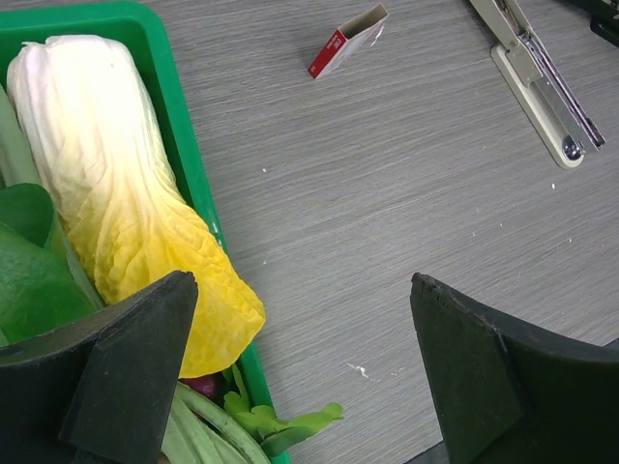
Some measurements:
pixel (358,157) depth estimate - 0.328 meters
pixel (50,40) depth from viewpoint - 0.203 meters
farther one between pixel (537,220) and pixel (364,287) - pixel (537,220)
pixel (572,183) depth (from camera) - 0.403 meters
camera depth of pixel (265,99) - 0.303 meters
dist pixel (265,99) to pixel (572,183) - 0.337 meters
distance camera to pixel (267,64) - 0.304 meters
